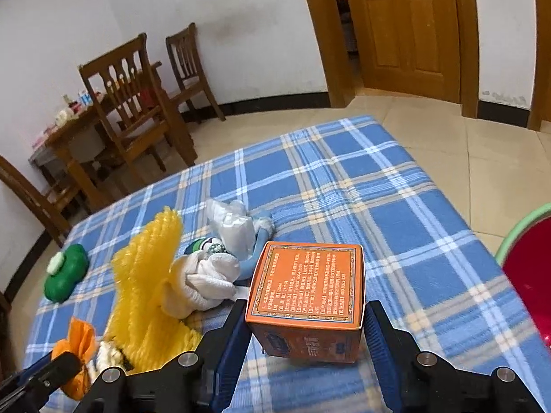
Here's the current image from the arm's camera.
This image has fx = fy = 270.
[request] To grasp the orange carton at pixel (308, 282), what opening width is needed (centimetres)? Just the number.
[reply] 4.8
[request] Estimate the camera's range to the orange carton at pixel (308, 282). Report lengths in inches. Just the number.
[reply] 4.5
